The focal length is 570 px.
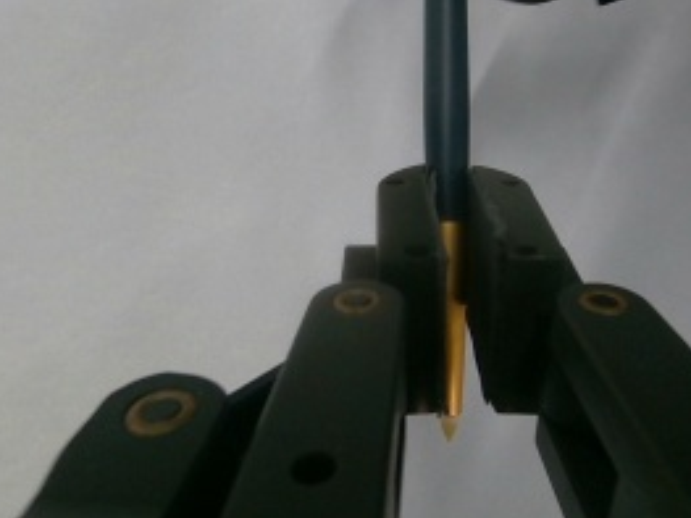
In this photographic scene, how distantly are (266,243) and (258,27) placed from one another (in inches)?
2.11

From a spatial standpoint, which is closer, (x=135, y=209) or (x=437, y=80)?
(x=437, y=80)

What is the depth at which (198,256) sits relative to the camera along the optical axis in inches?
5.64

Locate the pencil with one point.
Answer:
[447, 124]

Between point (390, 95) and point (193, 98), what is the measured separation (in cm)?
4.8

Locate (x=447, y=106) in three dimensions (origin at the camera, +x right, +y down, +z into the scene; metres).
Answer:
(0.018, -0.026, 0.097)

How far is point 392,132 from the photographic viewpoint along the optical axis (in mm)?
145

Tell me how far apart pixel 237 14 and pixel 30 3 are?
48 millimetres

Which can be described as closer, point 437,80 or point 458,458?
point 437,80

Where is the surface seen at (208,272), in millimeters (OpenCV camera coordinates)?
(-33, 3, 143)

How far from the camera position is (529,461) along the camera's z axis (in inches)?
5.63

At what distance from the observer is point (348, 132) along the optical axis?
5.70 inches

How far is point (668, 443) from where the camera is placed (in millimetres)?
50

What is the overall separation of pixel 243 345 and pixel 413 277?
0.234ft

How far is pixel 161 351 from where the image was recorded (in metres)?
0.142

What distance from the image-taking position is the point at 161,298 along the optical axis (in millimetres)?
143

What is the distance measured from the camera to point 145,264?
0.469ft

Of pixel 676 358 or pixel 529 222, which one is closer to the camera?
pixel 676 358
